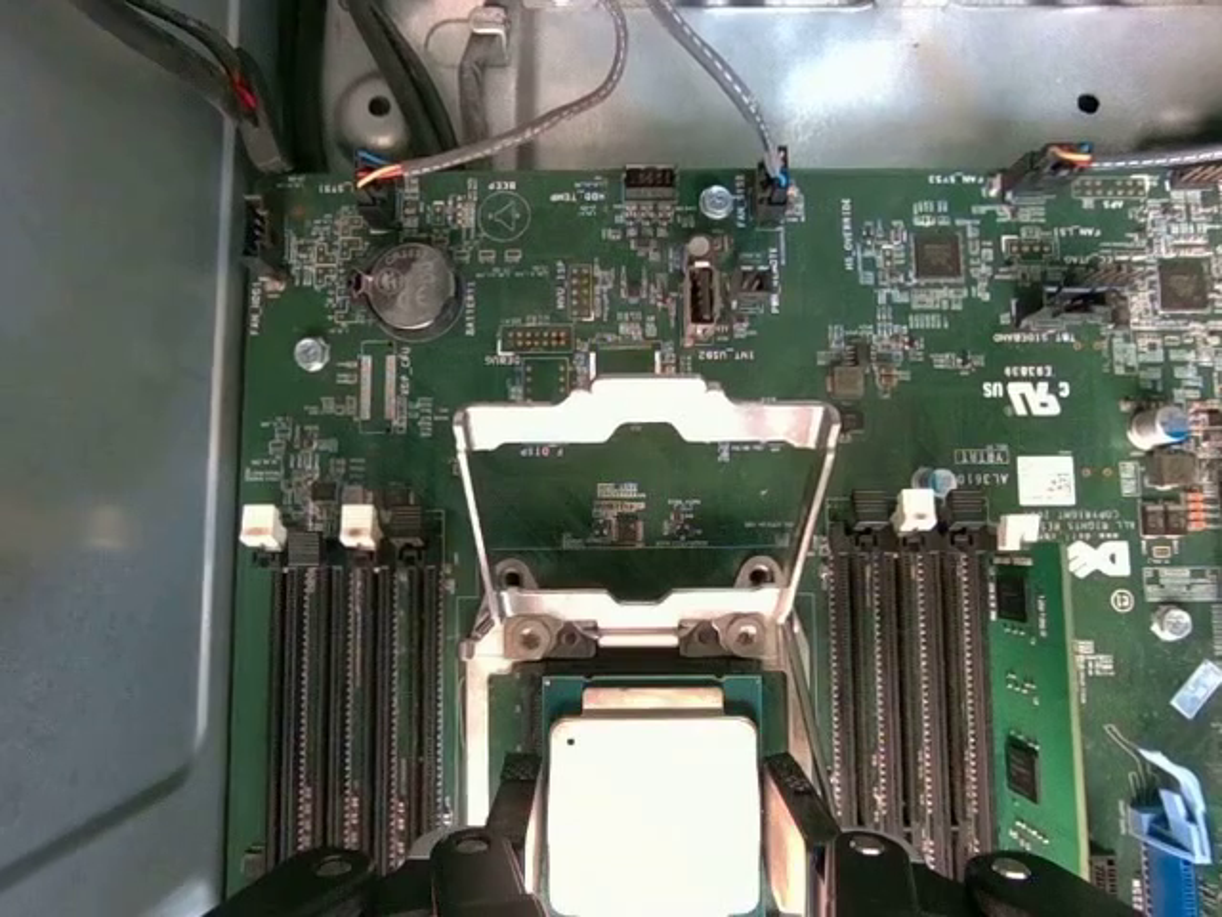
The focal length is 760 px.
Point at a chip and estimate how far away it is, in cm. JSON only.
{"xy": [1186, 285], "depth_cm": 17.6}
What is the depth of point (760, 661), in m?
0.16
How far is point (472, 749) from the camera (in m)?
0.17
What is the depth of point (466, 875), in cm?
9.4
